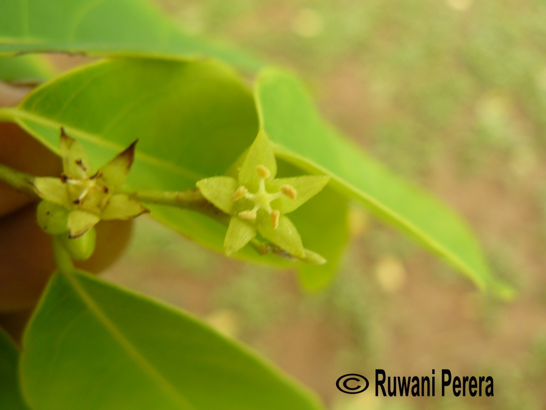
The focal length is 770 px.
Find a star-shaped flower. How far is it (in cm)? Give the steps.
Pixel: (261, 201)
Endpoints: (221, 176), (322, 259)
Size in pixels = √((322 - 221)² + (259 - 176)²) = 131 px
Real size ≈ 1.7 cm
Distance = focal length × real size / size in pixels = 770 × 1.7 / 131 = 10.0 cm
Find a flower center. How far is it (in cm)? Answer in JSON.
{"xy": [262, 197], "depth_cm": 10.0}
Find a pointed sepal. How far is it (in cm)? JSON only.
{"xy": [123, 208], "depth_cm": 10.0}
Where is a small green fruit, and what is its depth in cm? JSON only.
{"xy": [80, 245], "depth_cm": 10.4}
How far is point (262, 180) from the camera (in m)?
0.10
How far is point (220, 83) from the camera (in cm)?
12.7
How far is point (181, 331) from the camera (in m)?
0.13
